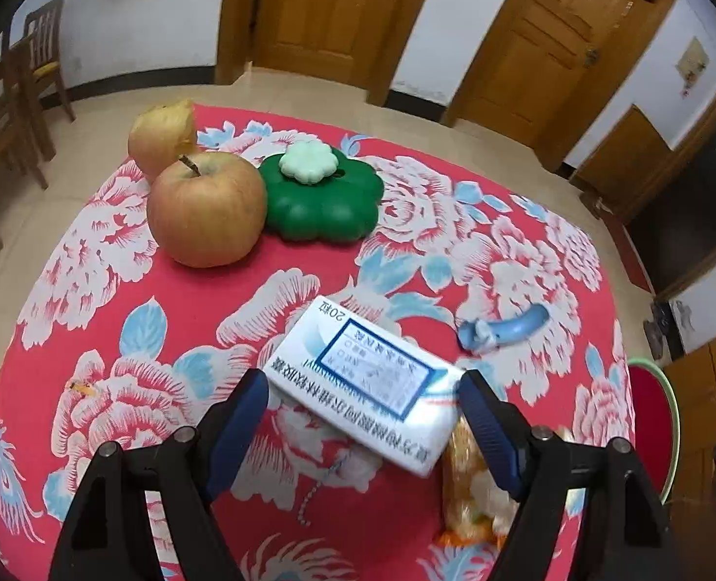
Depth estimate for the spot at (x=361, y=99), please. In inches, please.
about 58.0 inches

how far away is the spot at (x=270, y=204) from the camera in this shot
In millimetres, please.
about 179 millimetres

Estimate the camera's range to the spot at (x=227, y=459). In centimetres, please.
about 7.2 centimetres

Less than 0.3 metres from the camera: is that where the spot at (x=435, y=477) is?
yep

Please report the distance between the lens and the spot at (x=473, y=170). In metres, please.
about 1.367 metres

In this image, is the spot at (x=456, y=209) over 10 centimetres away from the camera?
yep

